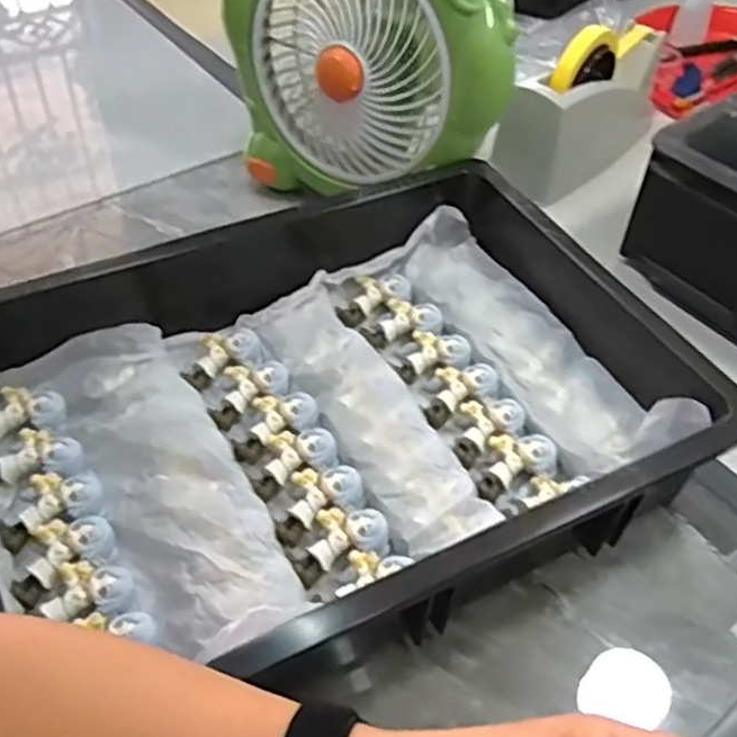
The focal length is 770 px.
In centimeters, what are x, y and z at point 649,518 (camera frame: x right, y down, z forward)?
(18.3, 9.8, 49.9)

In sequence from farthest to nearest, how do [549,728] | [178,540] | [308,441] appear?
[308,441] > [178,540] > [549,728]

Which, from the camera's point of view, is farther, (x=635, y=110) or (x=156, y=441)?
(x=635, y=110)

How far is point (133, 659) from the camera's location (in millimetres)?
303

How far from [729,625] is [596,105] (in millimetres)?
465

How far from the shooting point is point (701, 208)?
0.597 m

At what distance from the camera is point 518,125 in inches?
28.88

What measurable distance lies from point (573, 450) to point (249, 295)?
0.280m

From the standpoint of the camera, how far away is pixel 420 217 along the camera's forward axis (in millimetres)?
627

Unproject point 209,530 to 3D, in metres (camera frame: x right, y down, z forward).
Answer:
(-0.093, 0.095, 0.447)

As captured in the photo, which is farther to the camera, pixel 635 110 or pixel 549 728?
pixel 635 110

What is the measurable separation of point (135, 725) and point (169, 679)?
2.1 cm

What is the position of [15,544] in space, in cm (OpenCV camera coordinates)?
(-21.4, 10.6, 46.1)

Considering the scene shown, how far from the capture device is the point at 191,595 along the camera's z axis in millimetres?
422

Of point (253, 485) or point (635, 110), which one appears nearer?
point (253, 485)

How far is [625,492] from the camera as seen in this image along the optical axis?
41.0cm

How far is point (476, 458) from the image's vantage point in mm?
507

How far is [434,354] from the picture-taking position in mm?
562

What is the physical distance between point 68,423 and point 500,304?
1.067 feet

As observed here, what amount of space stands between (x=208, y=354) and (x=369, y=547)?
0.193 m

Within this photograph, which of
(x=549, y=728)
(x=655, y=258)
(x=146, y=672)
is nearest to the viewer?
(x=549, y=728)

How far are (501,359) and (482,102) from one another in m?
0.191

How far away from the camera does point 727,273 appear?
1.977 feet
